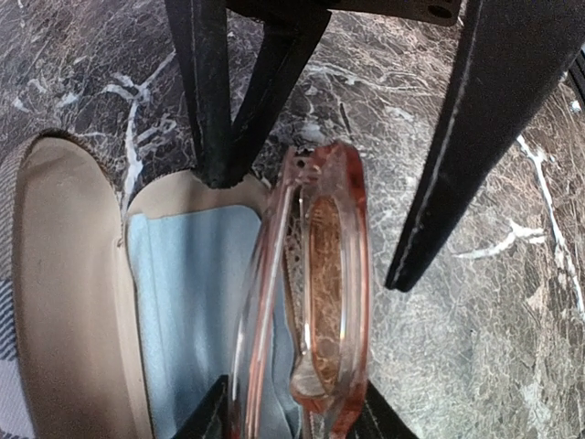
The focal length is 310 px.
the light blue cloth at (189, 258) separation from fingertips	6.0cm
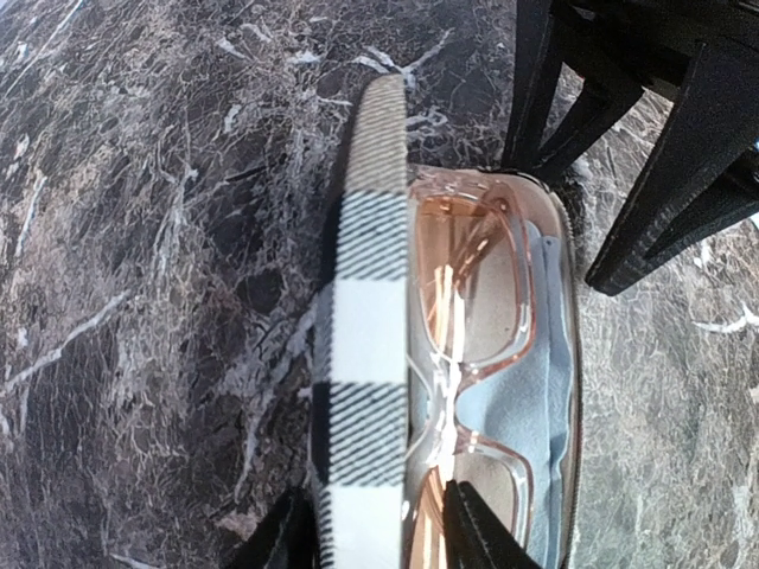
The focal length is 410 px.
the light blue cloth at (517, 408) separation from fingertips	4.6cm
